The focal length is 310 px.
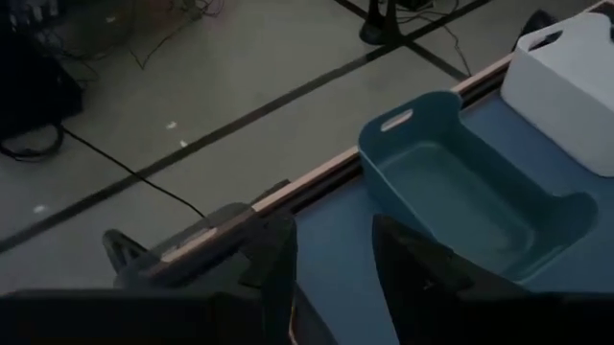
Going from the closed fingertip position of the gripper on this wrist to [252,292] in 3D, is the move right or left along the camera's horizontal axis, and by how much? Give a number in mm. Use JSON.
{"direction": "left", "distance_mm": 20}

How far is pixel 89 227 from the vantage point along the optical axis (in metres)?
1.405

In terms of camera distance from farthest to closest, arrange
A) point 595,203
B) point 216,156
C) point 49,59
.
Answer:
point 49,59
point 216,156
point 595,203

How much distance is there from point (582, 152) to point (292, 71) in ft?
5.612

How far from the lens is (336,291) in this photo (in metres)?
0.322

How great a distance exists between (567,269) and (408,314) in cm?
33.7

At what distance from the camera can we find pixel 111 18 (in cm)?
244.0

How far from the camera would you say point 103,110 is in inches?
73.19

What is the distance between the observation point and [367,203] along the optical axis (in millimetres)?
376

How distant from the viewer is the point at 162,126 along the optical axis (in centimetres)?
173.4

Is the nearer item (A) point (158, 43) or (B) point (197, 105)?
(B) point (197, 105)

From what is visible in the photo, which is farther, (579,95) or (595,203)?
(579,95)

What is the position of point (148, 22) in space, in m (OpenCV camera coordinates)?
(-1.250, -1.187, 2.388)

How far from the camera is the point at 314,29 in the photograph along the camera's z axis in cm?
213.7

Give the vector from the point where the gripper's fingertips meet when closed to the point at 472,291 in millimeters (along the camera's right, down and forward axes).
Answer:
(20, 3, -52)

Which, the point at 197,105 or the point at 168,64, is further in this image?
the point at 168,64

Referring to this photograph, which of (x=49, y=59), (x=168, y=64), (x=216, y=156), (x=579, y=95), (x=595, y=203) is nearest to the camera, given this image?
(x=595, y=203)

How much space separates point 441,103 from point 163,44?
235.5 centimetres

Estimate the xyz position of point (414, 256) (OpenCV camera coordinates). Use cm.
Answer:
(2.5, 1.9, 7.4)

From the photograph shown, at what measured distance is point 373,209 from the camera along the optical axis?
0.371 m

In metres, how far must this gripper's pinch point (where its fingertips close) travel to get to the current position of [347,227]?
0.257

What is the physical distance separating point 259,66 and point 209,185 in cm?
89.3

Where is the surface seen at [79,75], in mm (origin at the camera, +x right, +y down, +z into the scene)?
(-1525, -664, 2036)

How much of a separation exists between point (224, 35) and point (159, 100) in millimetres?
697

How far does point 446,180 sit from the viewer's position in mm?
381

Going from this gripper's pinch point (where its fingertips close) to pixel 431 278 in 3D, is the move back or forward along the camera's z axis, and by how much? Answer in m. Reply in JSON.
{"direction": "back", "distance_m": 0.043}

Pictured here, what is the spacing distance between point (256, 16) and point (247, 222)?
2.346 meters
